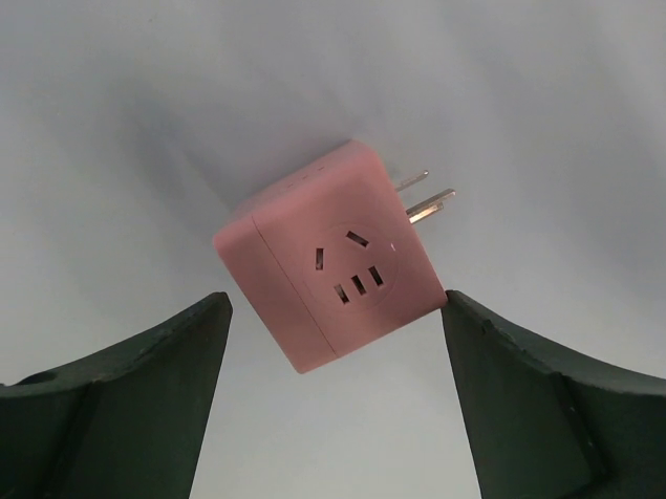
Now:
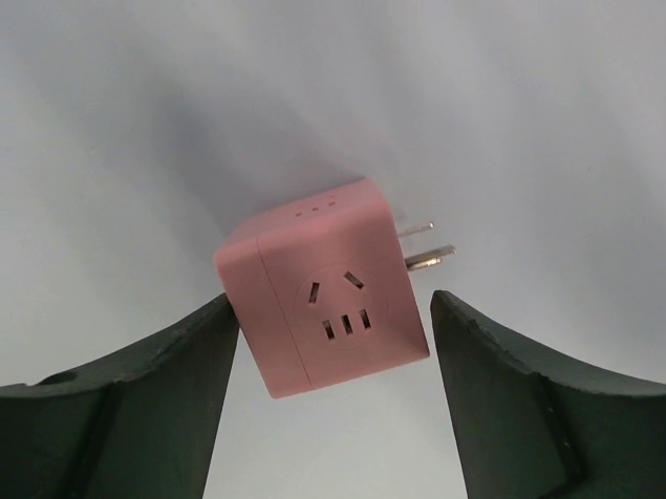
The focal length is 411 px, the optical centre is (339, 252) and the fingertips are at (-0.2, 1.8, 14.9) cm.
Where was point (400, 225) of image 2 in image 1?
[395, 180]
